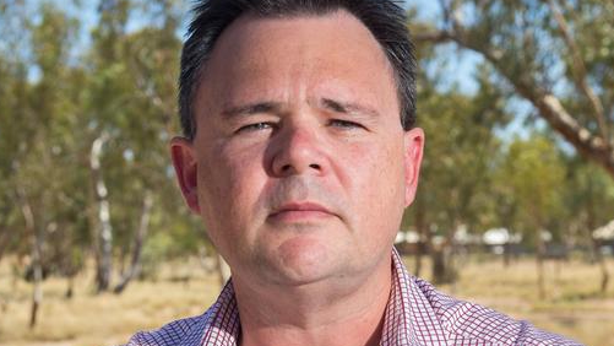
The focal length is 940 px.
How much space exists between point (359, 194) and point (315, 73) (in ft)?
0.79

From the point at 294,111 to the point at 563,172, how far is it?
3394cm

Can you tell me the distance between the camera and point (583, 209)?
44.5 m

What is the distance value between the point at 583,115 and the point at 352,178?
13.2 metres

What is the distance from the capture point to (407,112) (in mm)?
2001

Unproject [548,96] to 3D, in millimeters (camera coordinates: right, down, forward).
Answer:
(2771, -879, 10805)

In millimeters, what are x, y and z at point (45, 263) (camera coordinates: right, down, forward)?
(-11517, 3974, 41467)

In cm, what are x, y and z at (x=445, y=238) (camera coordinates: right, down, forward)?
(494, 234, 3353)

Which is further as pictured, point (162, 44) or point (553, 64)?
point (162, 44)

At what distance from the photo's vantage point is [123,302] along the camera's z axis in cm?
2789

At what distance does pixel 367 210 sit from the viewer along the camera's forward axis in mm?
1697

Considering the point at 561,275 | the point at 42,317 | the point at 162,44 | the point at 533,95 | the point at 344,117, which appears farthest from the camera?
the point at 561,275

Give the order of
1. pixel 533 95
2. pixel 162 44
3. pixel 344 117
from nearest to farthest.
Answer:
pixel 344 117 → pixel 533 95 → pixel 162 44

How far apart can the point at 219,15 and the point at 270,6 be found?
0.13 meters

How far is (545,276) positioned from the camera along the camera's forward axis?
1757 inches

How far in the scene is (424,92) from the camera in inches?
814

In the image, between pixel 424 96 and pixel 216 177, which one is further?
pixel 424 96

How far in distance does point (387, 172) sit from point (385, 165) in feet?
0.05

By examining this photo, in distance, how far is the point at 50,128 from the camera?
2262cm

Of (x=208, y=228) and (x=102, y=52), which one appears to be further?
(x=102, y=52)

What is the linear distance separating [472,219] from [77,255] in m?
17.4

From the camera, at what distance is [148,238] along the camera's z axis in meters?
47.5

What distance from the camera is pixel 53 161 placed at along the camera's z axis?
23801mm
